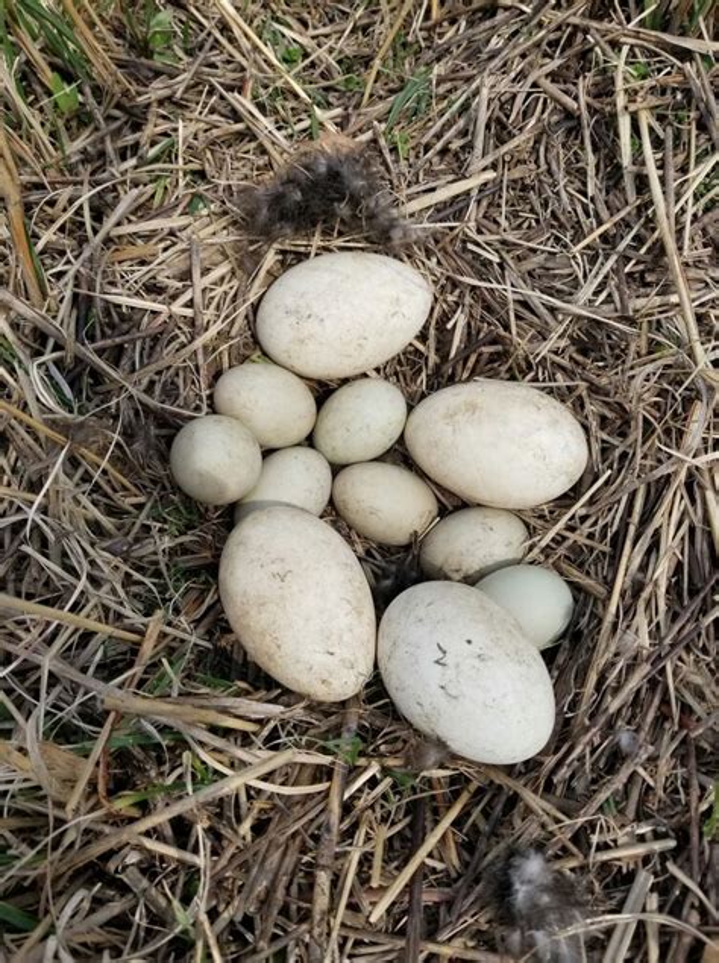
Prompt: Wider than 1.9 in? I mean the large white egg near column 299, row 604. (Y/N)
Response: Y

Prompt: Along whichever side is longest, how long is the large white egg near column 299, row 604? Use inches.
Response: 4.3

